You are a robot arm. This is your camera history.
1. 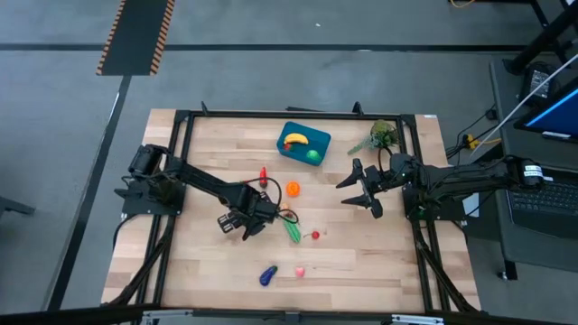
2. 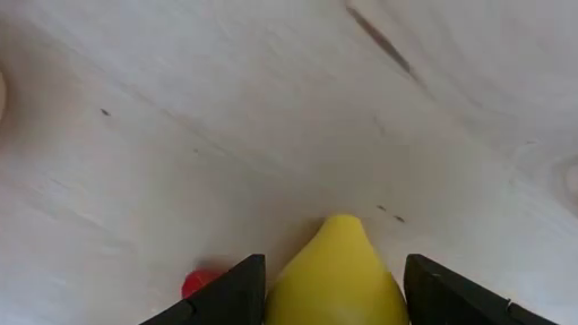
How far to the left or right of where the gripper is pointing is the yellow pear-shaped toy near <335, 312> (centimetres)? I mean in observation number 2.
left by 0.2
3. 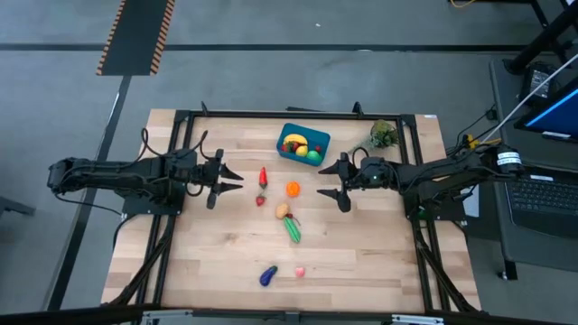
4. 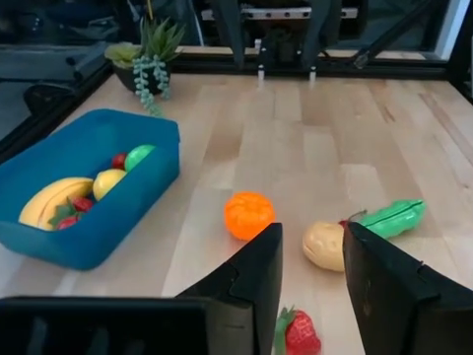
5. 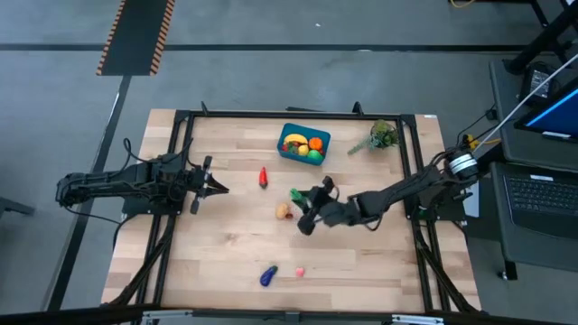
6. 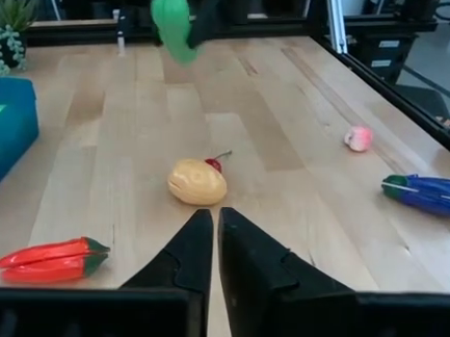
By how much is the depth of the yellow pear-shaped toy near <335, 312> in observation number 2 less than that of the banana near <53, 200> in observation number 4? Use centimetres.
22.8
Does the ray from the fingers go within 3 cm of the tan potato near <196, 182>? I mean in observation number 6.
No
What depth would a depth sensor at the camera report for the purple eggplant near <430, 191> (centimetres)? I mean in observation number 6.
30.5
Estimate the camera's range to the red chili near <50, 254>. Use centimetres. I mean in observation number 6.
24.8
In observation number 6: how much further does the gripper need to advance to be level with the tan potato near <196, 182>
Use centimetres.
18.8
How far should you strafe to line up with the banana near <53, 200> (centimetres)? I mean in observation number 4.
left by 24.5
